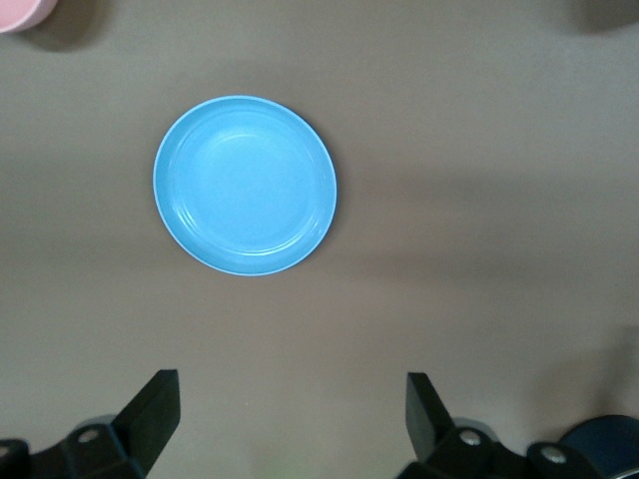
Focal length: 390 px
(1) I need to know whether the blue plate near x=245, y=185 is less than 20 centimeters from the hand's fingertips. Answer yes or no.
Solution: No.
